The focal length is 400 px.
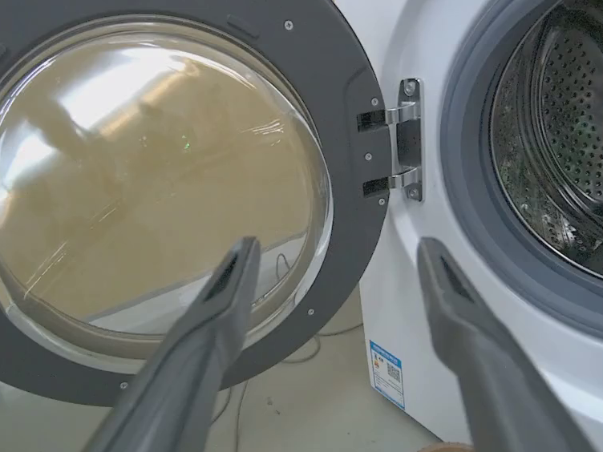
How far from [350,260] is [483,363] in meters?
0.378

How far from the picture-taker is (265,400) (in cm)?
75.3

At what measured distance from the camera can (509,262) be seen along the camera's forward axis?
0.401 m

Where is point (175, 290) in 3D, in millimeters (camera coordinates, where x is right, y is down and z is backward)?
(-117, 60, -374)

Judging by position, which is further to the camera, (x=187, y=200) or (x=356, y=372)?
(x=356, y=372)

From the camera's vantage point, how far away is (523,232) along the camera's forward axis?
429 mm

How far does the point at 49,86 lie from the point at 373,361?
579 mm

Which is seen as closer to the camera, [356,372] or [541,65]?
[541,65]

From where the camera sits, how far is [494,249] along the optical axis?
409 mm

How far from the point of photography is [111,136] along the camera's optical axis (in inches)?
12.69

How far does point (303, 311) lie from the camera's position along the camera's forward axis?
0.448 meters

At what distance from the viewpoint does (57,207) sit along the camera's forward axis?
330mm

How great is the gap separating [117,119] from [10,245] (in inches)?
5.41

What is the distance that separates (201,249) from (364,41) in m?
0.287

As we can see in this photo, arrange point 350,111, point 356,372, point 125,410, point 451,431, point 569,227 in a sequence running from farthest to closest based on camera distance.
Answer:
1. point 356,372
2. point 569,227
3. point 451,431
4. point 350,111
5. point 125,410

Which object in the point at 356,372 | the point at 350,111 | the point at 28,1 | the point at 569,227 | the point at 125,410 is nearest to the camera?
the point at 125,410

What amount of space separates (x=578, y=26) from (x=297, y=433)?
2.674 feet

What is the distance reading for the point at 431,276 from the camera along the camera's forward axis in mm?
94

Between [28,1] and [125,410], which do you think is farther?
[28,1]

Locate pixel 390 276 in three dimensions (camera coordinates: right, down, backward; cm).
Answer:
(12.4, 7.0, -53.5)

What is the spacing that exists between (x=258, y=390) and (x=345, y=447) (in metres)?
0.217

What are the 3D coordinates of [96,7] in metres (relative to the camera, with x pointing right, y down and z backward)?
(-0.154, -0.164, -0.302)

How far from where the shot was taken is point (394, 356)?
0.598 m
